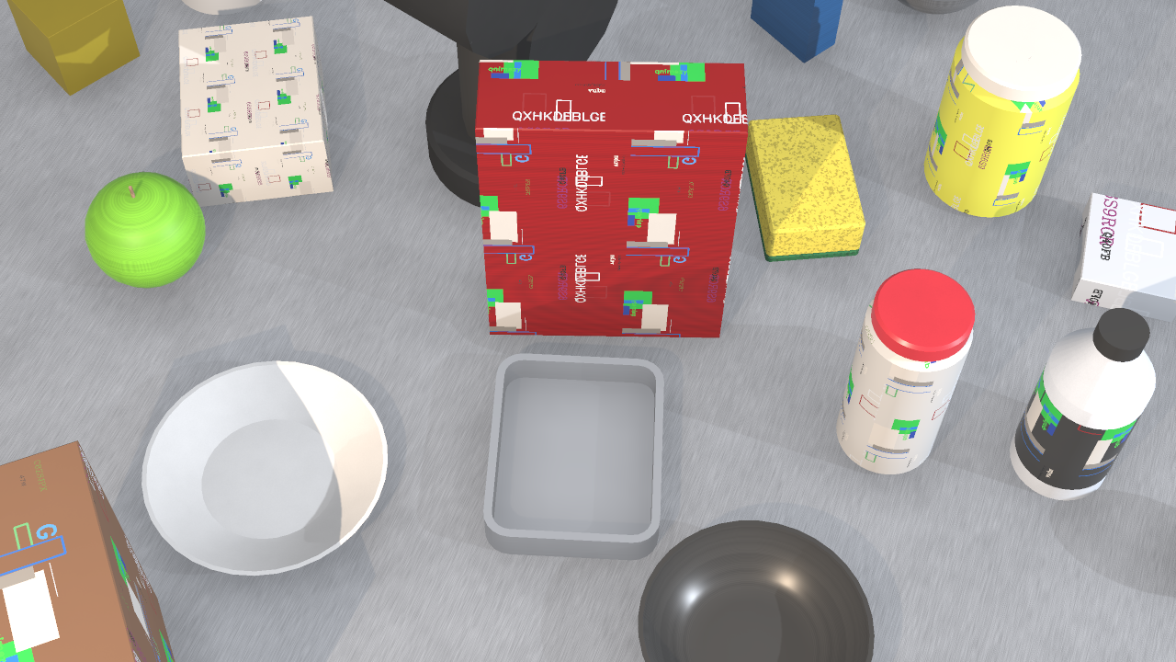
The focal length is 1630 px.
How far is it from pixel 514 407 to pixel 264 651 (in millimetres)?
230

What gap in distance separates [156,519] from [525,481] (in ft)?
0.78

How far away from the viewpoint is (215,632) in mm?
1013

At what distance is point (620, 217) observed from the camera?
1024 millimetres

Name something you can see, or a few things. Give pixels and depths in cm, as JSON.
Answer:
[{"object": "tray", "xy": [575, 457], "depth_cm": 108.0}, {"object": "box", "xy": [254, 111], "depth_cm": 117.2}]

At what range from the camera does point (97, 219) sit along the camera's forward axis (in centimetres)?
110.7

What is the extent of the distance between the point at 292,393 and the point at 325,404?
0.080 feet

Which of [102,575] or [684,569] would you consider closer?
[102,575]

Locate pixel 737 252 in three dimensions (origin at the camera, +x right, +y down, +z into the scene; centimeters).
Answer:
(10.8, -5.7, 117.9)

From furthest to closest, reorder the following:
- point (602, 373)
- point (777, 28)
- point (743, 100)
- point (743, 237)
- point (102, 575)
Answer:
1. point (777, 28)
2. point (743, 237)
3. point (602, 373)
4. point (743, 100)
5. point (102, 575)

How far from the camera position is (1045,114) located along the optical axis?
110.1 centimetres

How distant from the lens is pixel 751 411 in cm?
110.5

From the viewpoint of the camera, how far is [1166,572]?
104.2 centimetres

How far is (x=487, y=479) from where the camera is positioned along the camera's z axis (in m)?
1.05

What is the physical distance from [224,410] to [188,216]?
0.14m

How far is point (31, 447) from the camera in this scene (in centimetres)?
108.4

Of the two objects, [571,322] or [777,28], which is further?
[777,28]

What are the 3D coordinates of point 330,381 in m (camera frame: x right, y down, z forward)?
(-0.173, 0.034, 1.090)
